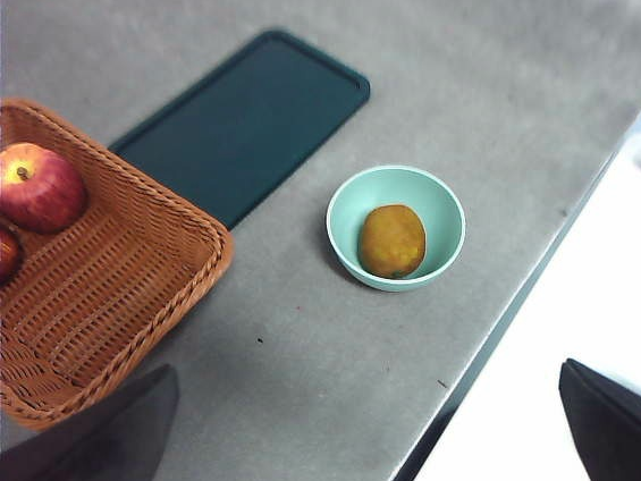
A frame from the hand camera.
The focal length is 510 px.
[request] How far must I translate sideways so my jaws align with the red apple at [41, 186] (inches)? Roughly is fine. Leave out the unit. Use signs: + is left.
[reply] +11
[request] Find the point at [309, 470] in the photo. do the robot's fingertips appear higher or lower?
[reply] higher
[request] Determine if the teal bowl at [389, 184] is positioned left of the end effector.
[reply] no
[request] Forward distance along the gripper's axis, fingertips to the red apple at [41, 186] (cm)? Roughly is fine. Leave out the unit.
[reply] 31
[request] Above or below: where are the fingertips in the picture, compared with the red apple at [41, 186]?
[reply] below
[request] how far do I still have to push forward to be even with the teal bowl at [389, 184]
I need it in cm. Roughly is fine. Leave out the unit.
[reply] 37
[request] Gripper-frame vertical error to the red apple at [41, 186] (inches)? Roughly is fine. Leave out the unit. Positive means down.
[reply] +1
